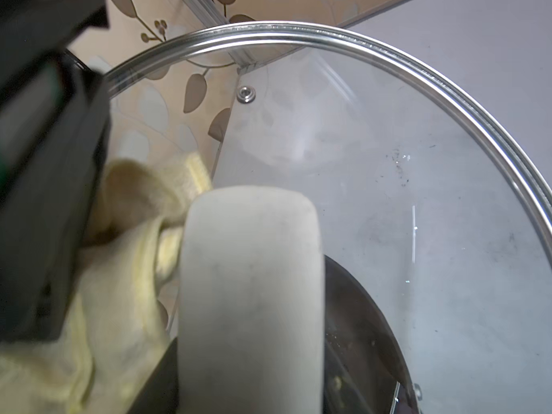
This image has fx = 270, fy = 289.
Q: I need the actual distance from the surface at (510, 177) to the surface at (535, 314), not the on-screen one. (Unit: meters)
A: They're about 0.204 m apart.
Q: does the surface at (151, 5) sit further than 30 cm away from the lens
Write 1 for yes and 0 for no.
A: 1
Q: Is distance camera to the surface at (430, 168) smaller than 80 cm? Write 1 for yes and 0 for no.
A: 1
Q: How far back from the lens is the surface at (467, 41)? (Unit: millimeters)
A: 394 mm or so.
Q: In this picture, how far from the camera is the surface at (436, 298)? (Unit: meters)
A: 0.322 m or so.
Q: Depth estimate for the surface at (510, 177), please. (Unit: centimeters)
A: I'd estimate 15.1 cm.
